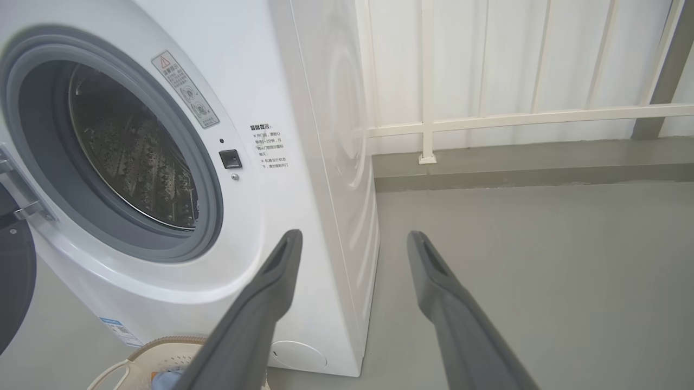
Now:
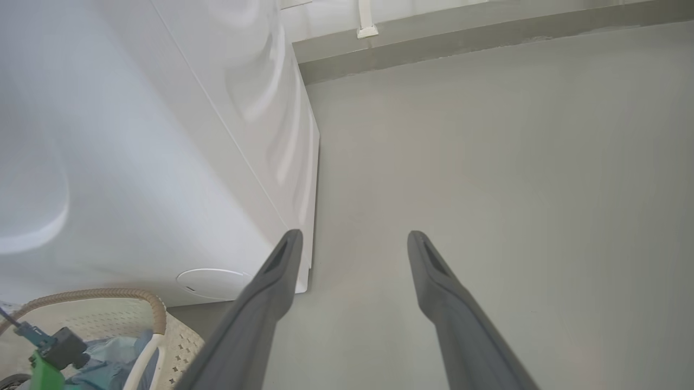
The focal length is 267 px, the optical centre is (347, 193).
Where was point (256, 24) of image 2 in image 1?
[361, 178]
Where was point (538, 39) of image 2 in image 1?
[576, 184]
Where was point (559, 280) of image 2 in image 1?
out of view
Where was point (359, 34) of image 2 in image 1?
[420, 161]
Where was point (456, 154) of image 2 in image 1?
[495, 280]
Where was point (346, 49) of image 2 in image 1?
[409, 171]
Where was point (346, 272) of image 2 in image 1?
[393, 367]
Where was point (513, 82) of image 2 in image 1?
[551, 221]
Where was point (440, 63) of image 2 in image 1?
[487, 192]
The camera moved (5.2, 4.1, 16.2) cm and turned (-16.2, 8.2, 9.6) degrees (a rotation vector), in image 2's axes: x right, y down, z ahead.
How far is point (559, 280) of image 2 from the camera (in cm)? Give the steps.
Same point in image 1: out of view, so can't triangulate
Depth ≈ 34.1 cm
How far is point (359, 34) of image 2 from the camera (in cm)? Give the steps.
Same point in image 1: (420, 161)
Lens distortion: small
Without the rotation = (420, 161) rotated by (16.2, -8.2, -9.6) degrees = (371, 72)
Parallax in y = 72 - 34 = 38 px
Pixels from centre = 72 - 193 = -121 px
Depth = (focal length × move down - pixels from centre × move ahead) / parallax = (267 × 4.1 - (-121) × 16.2) / 38 = (1094.7 - (-1960.2)) / 38 = 3054.9 / 38 = 80.4 cm
